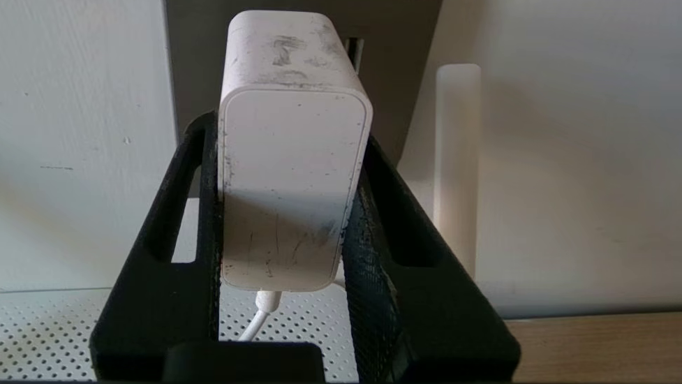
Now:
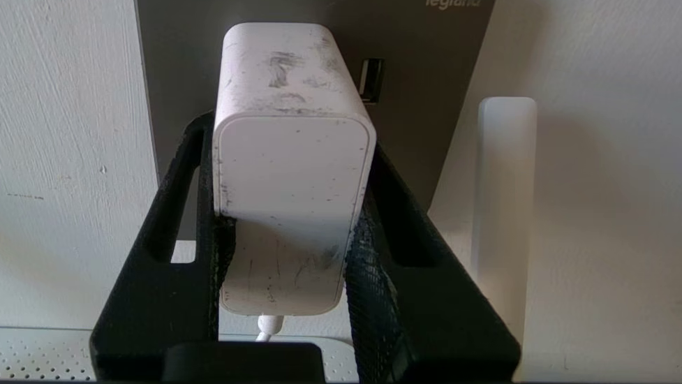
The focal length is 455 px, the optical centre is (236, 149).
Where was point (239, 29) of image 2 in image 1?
[244, 16]
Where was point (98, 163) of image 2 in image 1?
[122, 134]
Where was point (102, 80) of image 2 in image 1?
[128, 63]
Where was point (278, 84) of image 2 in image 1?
[282, 63]
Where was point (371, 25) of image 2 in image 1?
[351, 11]
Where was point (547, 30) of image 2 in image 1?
[487, 11]
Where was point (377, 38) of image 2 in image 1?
[356, 21]
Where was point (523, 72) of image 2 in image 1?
[469, 45]
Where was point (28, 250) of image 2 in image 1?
[57, 217]
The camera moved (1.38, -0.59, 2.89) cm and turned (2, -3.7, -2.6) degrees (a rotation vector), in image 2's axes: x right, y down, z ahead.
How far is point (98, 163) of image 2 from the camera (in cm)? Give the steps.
In image 1: (122, 134)
Lens distortion: small
Corrected for the turn = (122, 134) rotated by (-2, 3.7, 2.6) degrees = (153, 146)
Shift in x = 153 - 98 = 55 px
Pixels from centre = 153 - 236 = -83 px
Depth = (focal length · move right - pixels from centre · move ahead) / shift = (455 · 1.38 - (-83) · 2.89) / 55 = (627.9 - (-239.87)) / 55 = 867.77 / 55 = 15.8 cm
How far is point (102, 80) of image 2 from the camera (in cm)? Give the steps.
In image 1: (128, 63)
Lens distortion: small
Corrected for the turn = (128, 63) rotated by (-2, 3.7, 2.6) degrees = (163, 76)
Shift in x = 163 - 102 = 61 px
Pixels from centre = 163 - 236 = -73 px
Depth = (focal length · move right - pixels from centre · move ahead) / shift = (455 · 1.38 - (-73) · 2.89) / 61 = (627.9 - (-210.97)) / 61 = 838.87 / 61 = 13.8 cm
